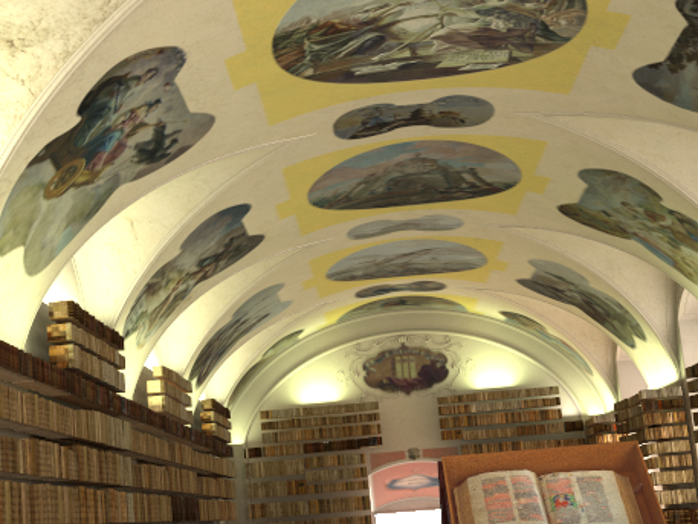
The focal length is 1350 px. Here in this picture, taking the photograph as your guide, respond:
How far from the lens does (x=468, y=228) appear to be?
28682mm

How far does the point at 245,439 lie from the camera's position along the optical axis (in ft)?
129

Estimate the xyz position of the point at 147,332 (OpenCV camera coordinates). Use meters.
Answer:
(-3.70, 1.29, 24.66)

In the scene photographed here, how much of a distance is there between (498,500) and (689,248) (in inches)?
639

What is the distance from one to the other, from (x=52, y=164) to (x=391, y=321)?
25.0m

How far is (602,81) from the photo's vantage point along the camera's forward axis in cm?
1848

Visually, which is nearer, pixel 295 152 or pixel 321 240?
pixel 295 152

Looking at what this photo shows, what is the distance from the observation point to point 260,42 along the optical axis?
1604 centimetres

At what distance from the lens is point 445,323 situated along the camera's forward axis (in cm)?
3980

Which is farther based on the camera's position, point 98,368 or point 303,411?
point 303,411

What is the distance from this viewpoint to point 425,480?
40366 millimetres

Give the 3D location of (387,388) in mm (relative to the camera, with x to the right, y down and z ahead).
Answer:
(1085, 3671, 39503)

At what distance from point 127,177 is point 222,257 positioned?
7.40 metres

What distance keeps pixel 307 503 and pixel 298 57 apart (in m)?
23.9

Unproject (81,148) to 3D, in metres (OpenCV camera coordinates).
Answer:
(-3.16, -1.34, 15.82)

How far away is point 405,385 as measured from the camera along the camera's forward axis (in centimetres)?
3949

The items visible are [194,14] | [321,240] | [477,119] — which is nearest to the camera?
[194,14]

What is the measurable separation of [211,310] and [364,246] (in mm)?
3643

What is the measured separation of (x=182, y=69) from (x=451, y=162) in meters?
8.56

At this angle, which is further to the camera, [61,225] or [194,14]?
[61,225]

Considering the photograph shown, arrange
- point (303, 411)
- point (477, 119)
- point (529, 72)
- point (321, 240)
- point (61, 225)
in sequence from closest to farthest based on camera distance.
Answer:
point (61, 225) → point (529, 72) → point (477, 119) → point (321, 240) → point (303, 411)

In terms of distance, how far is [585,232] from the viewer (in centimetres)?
2664

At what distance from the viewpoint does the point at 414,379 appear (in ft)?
130
